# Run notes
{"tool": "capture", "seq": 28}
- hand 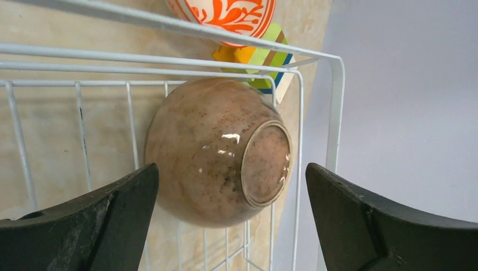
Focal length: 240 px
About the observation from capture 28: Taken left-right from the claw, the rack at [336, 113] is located 3.5 in to the right.
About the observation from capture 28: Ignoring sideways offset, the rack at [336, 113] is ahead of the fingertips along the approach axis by 2.9 in.
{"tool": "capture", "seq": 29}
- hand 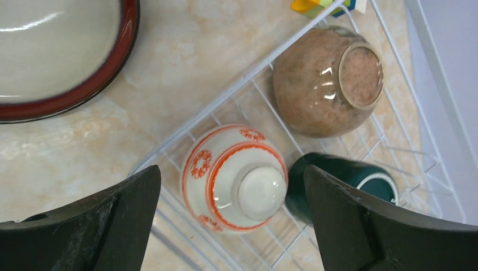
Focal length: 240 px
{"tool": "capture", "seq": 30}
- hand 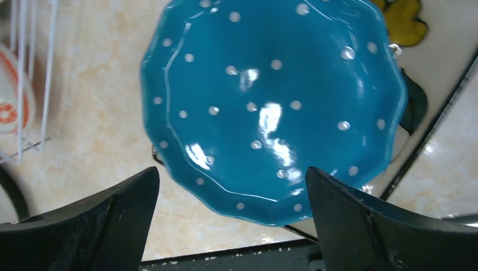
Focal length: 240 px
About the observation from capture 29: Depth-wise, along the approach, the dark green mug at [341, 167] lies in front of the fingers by 2.0 in.
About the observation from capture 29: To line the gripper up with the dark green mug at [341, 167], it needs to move 4.1 in to the right.
